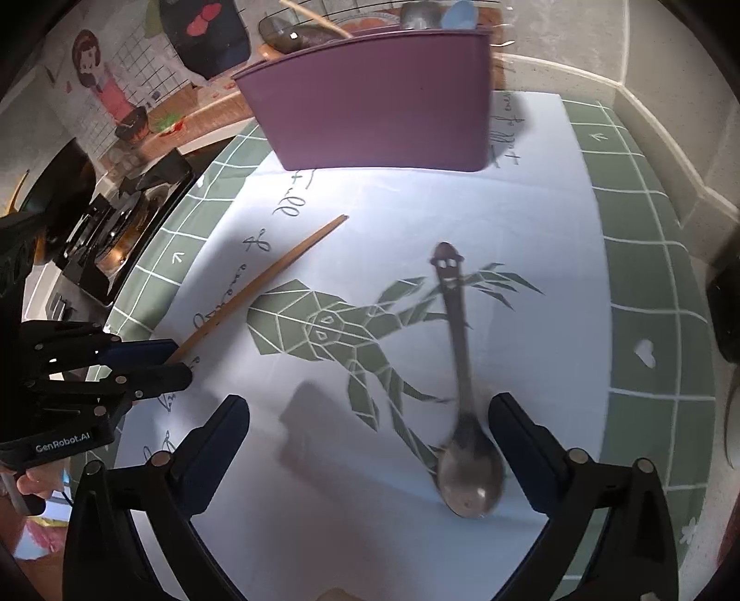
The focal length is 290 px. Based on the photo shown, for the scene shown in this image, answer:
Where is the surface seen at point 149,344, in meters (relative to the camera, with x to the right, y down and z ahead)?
(-0.147, 0.020, 0.149)

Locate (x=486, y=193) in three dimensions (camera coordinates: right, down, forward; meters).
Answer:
(0.078, -0.079, 0.164)

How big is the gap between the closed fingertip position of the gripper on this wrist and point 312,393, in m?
0.03

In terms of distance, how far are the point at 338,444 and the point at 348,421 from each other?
0.01m

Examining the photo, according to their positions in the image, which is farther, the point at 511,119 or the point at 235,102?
the point at 235,102

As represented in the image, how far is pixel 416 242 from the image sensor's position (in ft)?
0.53

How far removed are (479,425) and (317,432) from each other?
0.244 feet

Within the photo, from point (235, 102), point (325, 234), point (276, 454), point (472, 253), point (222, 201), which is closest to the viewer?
point (276, 454)

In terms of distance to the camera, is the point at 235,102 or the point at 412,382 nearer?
the point at 412,382

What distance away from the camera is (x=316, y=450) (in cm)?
12.1

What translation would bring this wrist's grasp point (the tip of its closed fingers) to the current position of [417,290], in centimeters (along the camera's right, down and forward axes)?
(2.4, -4.9, 1.8)

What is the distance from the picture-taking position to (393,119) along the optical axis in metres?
0.16

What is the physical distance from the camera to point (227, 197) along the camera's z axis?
0.780 feet

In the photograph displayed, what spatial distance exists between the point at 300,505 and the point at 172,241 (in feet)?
0.83

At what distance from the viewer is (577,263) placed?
128 millimetres

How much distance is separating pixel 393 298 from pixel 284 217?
114 millimetres

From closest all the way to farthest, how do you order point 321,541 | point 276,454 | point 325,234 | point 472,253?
point 321,541 < point 276,454 < point 472,253 < point 325,234

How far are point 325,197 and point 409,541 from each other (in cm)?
21.8

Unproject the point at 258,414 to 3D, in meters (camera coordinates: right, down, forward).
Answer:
(-0.058, 0.053, 0.135)

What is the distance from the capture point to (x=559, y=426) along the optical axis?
0.10m

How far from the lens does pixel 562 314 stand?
12.0cm

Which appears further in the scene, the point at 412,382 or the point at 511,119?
the point at 511,119

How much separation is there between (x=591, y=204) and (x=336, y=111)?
0.19 metres

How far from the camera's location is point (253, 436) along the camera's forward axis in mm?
130

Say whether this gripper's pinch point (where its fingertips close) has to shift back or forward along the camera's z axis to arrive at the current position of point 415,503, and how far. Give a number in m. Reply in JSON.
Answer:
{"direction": "back", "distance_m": 0.029}

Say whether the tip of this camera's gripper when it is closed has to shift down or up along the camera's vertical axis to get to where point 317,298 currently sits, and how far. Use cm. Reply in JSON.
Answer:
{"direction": "up", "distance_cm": 4.5}

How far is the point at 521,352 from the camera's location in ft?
0.39
